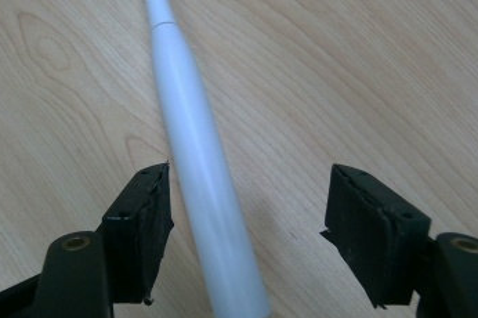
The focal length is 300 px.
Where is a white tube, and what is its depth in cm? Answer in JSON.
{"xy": [236, 292], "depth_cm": 12.7}
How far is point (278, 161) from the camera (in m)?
0.162
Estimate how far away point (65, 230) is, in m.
0.150
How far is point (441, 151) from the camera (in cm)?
16.8
